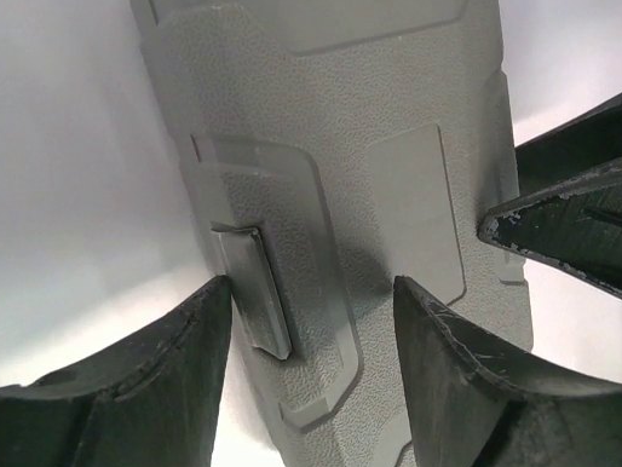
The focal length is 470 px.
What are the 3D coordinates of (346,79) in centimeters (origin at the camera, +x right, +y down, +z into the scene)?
(1.0, -4.3, 13.1)

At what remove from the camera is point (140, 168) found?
15.2 cm

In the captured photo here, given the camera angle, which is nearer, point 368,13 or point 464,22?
point 368,13

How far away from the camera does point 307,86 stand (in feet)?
0.409

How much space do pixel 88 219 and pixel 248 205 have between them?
0.185 feet

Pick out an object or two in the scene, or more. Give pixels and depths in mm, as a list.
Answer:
- case [328, 121]: 130 mm
- side latch [253, 290]: 133 mm

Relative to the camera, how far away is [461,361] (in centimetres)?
8.3

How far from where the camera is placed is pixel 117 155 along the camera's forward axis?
14.7cm

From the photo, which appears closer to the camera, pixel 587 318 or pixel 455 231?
pixel 455 231

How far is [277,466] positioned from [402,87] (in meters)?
0.159

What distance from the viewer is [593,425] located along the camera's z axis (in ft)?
0.153

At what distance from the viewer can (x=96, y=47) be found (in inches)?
5.49

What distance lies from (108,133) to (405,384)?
0.116 meters

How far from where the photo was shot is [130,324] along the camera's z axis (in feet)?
0.517

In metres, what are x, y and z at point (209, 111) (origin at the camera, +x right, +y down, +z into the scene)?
(-0.025, -0.030, 0.117)

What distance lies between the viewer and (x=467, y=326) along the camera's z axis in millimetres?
102

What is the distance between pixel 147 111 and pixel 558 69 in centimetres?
22.9

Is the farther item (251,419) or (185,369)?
(251,419)
